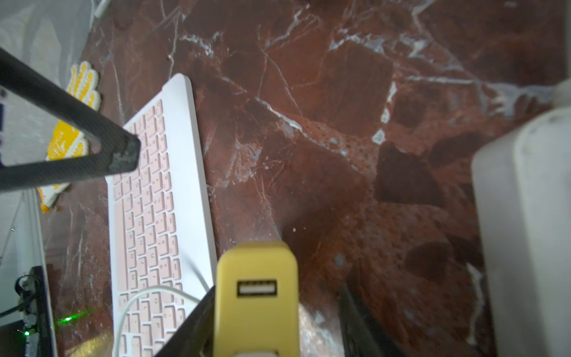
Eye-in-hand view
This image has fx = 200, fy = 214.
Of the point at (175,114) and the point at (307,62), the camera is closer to the point at (307,62).
